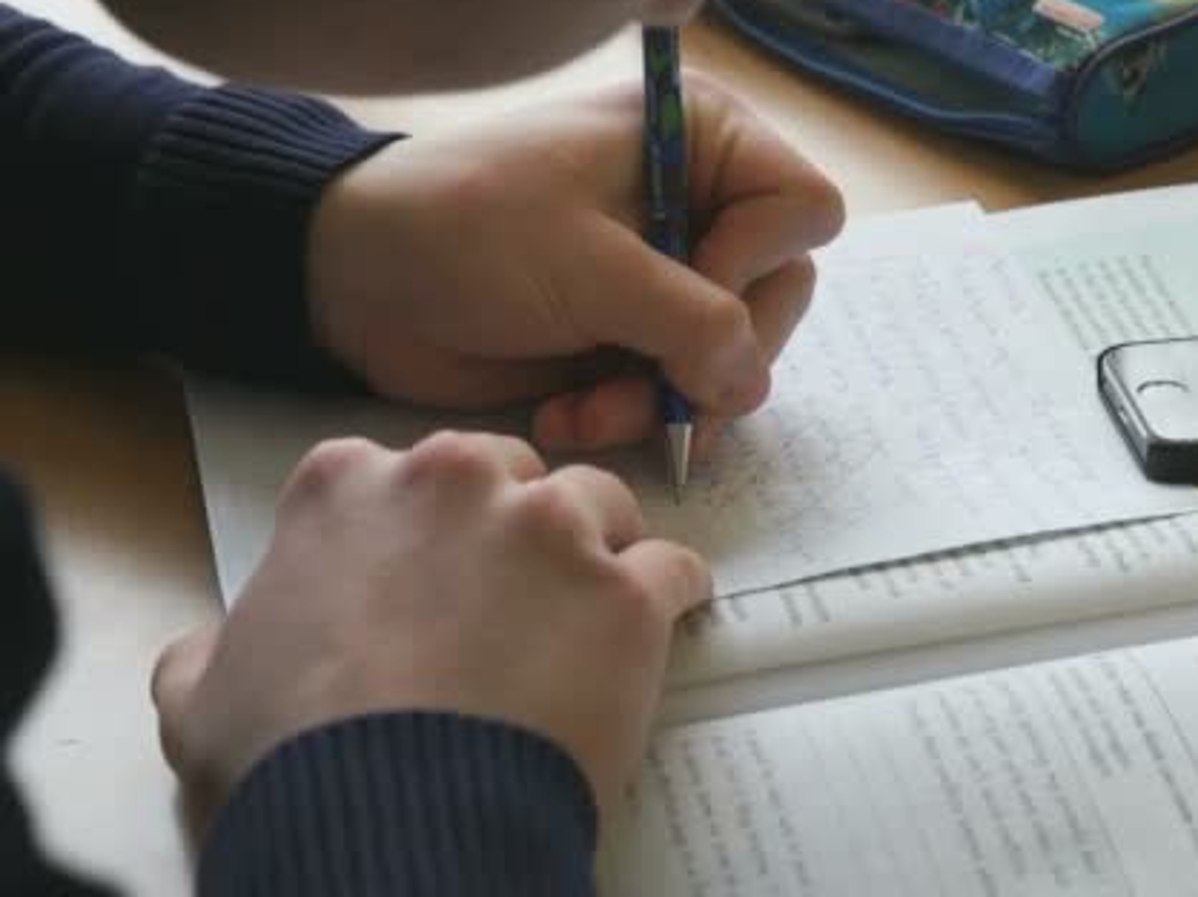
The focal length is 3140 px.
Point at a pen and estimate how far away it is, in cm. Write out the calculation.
Pixel: (666, 219)
Edge pixels: (660, 30), (677, 500)
Size in the image = √((677 − 660)² + (500 − 30)²) = 470 px
Real size ≈ 10.3 cm
Distance from the camera = focal length × real size / size in the image = 3140 × 10.3 / 470 = 68.8 cm
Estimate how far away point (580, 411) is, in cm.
66.7
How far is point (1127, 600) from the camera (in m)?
0.63
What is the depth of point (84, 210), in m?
0.71
